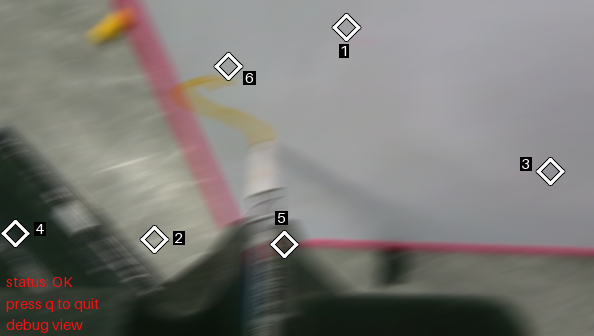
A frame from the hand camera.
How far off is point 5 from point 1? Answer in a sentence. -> A string stretched from point 1 to point 5 would measure 2.9 inches.
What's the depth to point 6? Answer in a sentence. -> In camera coordinates, point 6 has a depth of 5.8 inches.
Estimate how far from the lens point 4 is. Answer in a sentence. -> The depth at point 4 is 12.1 inches.
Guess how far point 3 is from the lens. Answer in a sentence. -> The distance from the camera to point 3 is 7.0 inches.
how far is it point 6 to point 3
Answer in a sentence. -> In the real scene, point 6 and point 3 are separated by 6.0 inches, point to point.
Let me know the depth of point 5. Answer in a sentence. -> In camera coordinates, point 5 has a depth of 4.3 inches.
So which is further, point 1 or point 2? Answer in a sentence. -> Between point 1 and point 2, the greater distance from the camera belongs to point 2.
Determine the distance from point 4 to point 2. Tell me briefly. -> Straight-line distance, point 4 to point 2: 5.0 inches.
